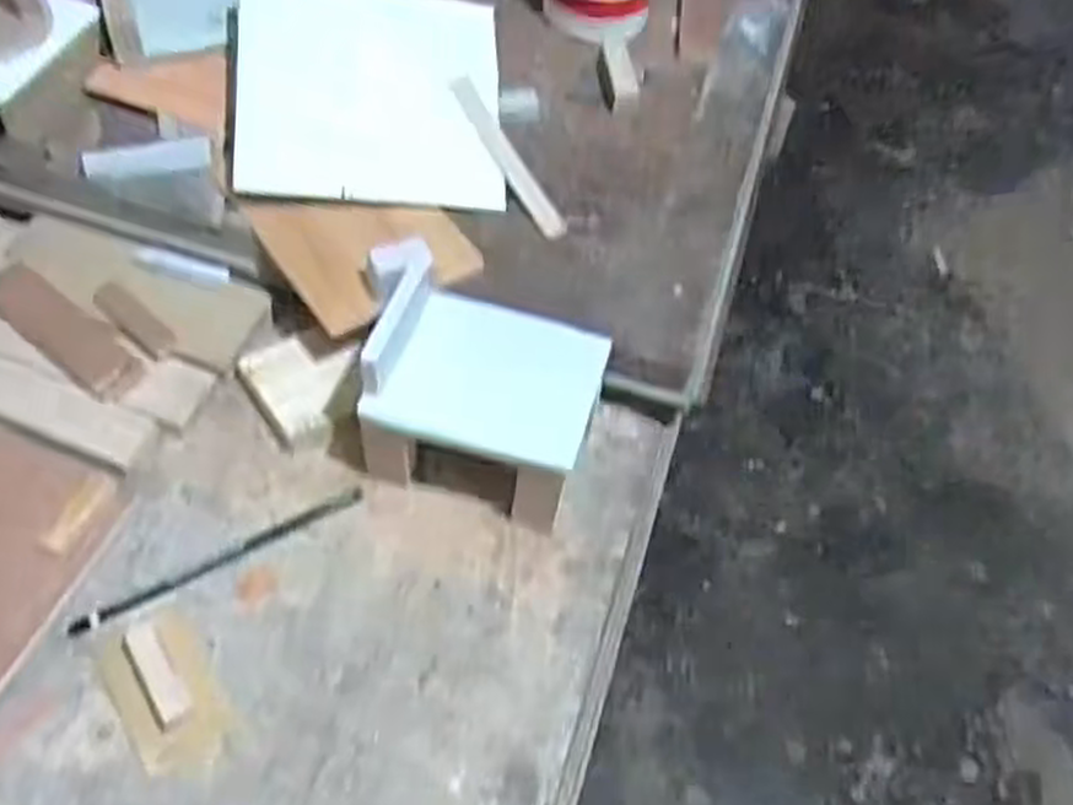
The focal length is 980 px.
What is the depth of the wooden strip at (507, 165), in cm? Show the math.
Opposite edges: (453, 79), (559, 237)
Real span ~ 12.2 cm
Span in the image = sqrt((559 - 453)**2 + (237 - 79)**2) = 190 px
Distance from the camera = focal length * real span / span in the image = 980 * 12.2 / 190 = 62.9 cm
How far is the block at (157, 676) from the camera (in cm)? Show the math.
Opposite edges: (134, 625), (179, 723)
Real span ~ 5.2 cm
Span in the image = sqrt((179 - 134)**2 + (723 - 625)**2) = 108 px
Distance from the camera = focal length * real span / span in the image = 980 * 5.2 / 108 = 47.2 cm
